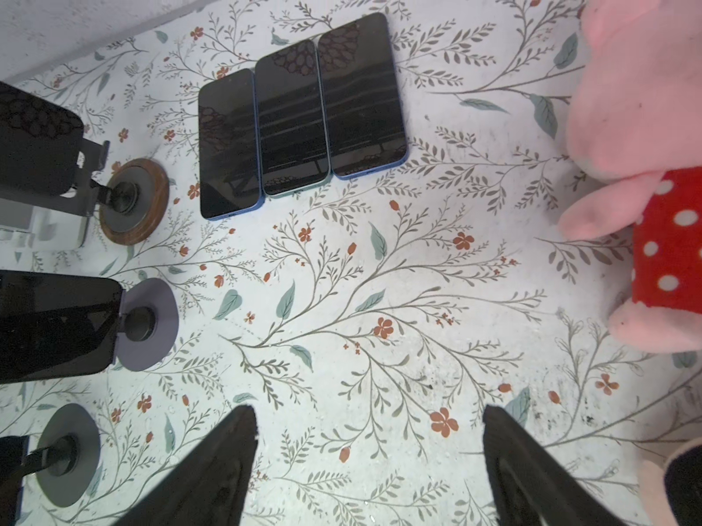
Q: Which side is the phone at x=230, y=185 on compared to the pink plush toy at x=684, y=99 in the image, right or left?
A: left
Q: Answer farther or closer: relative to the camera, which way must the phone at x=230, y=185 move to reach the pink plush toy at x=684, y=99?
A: closer
